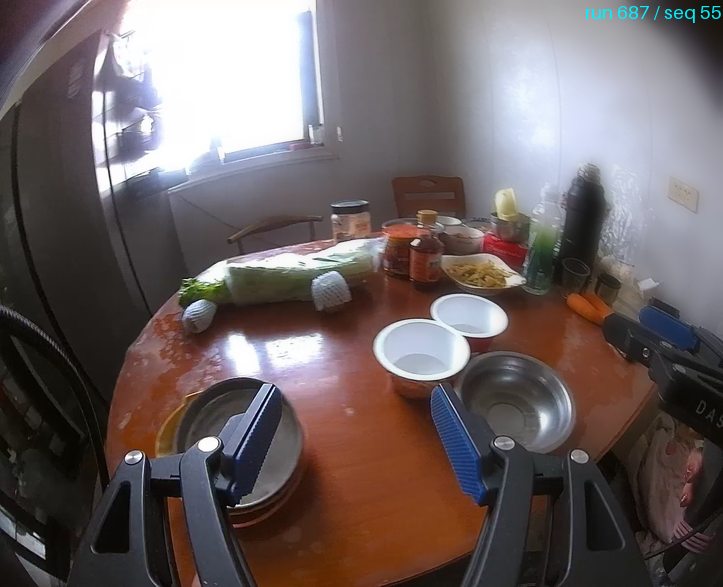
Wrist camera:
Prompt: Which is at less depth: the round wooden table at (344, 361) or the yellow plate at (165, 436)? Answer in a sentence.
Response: That would be the yellow plate.

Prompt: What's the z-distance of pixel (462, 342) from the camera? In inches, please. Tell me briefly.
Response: 12.2 inches or so.

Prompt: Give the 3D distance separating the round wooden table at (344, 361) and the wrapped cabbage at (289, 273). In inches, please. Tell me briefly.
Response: Roughly 7.6 inches in a straight line.

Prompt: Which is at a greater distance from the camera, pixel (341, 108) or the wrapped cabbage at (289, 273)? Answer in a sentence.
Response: Pixel (341, 108) is deeper.

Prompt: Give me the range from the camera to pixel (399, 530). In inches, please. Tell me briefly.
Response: Estimated at 7.3 inches.

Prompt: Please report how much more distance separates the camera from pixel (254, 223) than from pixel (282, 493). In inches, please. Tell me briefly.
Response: 42.9 inches, approximately.

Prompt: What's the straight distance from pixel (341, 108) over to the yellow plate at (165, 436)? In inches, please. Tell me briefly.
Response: Roughly 60.0 inches in a straight line.

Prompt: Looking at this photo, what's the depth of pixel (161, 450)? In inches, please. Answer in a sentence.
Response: It's roughly 7.7 inches from the lens.

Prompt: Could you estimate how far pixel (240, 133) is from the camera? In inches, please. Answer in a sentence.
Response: The camera is 44.7 inches from pixel (240, 133).

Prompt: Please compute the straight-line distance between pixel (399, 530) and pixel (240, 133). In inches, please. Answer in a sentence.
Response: It's about 64.3 inches.

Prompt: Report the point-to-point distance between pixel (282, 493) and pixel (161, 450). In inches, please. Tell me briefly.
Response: Approximately 5.1 inches.

